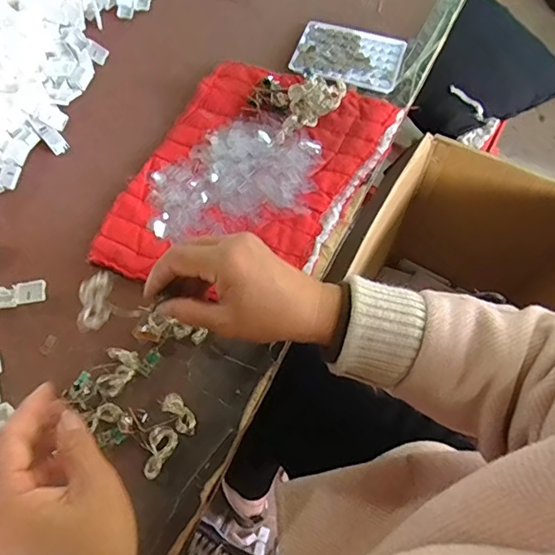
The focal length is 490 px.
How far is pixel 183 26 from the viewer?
65.5cm

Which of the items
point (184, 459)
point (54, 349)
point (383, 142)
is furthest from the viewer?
point (383, 142)

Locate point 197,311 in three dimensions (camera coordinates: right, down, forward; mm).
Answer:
(-58, 25, 350)

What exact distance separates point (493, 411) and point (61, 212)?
44.5 cm

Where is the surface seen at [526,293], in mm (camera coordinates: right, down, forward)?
(539, 35, 1051)

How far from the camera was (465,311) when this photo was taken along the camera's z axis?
35.6 centimetres

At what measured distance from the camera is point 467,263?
1080mm

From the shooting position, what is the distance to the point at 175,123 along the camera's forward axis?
553 mm

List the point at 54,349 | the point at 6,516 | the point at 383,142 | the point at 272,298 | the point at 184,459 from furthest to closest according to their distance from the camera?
the point at 383,142
the point at 54,349
the point at 184,459
the point at 272,298
the point at 6,516

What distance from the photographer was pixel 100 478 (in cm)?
27.1

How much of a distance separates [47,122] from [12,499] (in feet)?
1.43

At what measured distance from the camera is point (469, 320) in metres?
0.35

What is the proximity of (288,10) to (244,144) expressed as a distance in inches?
10.26

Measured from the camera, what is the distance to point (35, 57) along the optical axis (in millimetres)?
575

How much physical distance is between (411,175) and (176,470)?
26.54 inches

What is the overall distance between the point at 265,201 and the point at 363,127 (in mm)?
150

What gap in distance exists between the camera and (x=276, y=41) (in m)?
0.63

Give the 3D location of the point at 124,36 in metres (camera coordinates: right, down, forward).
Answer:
(-0.199, -0.313, 0.631)

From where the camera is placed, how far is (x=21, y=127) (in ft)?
1.76

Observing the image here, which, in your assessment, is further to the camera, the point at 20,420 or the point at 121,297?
the point at 121,297

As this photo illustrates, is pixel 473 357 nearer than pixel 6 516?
No

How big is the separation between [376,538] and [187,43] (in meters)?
0.61
